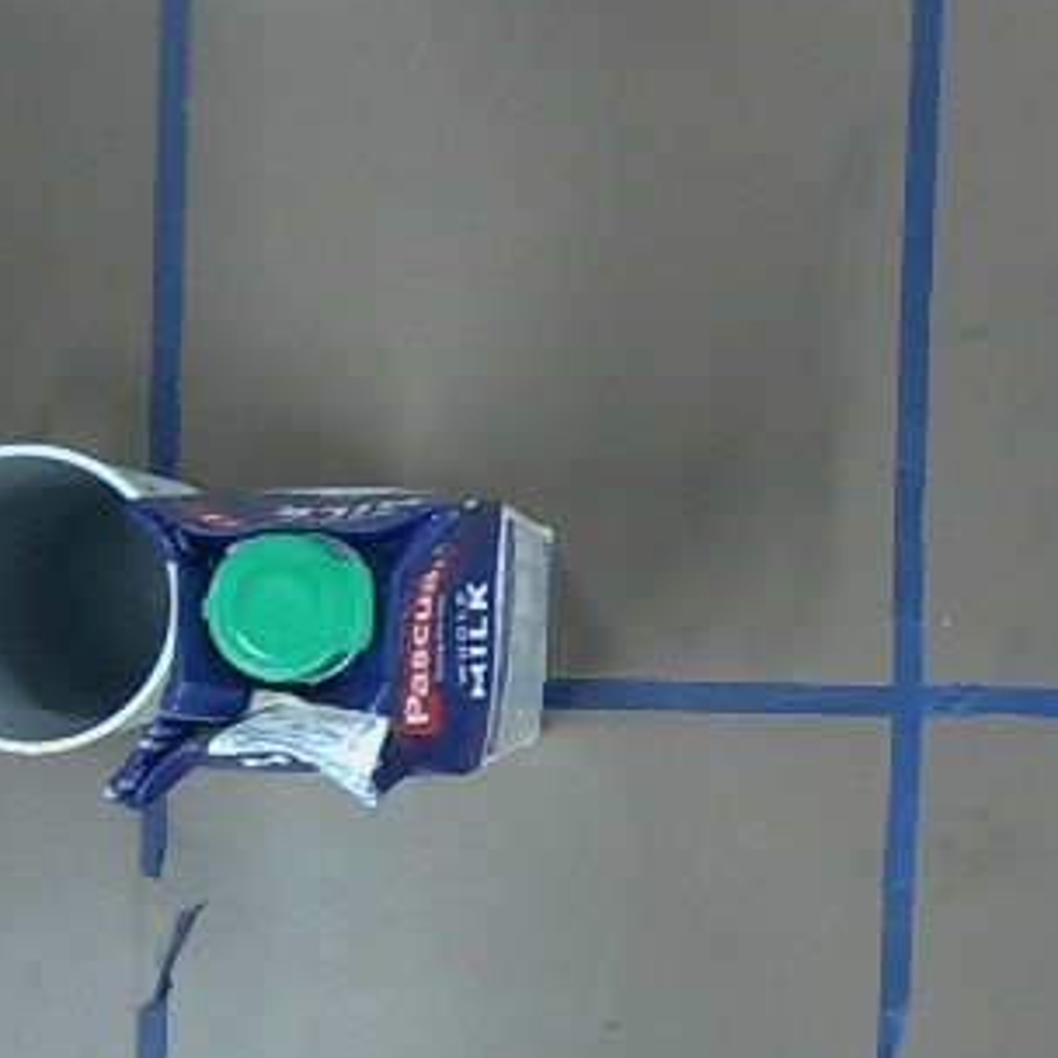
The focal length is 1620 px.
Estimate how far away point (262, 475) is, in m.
0.526
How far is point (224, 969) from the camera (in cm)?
53.3
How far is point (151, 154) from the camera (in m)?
0.523
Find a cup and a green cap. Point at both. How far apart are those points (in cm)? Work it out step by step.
Cup: pixel (26, 600), depth: about 51.1 cm
Green cap: pixel (287, 603), depth: about 33.2 cm
Gap in the image plane: about 13.0 cm
Depth gap = 51.1 - 33.2 = 17.9 cm
Distance = sqrt(gap in the image plane^2 + depth gap^2) = sqrt(13.0^2 + 17.9^2) = 22.1 cm
